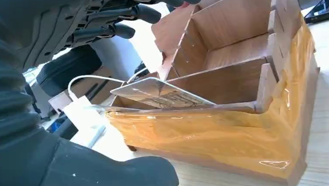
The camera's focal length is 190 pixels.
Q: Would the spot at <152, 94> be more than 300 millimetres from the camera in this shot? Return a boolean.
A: False
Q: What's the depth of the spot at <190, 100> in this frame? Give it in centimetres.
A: Estimated at 12.2 centimetres.
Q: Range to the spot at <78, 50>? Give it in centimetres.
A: I'd estimate 69.4 centimetres.
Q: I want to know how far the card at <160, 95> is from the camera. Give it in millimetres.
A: Approximately 120 millimetres.
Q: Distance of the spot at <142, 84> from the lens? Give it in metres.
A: Depth: 0.105 metres.
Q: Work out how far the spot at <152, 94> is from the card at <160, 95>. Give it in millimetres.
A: Looks like 6 millimetres.
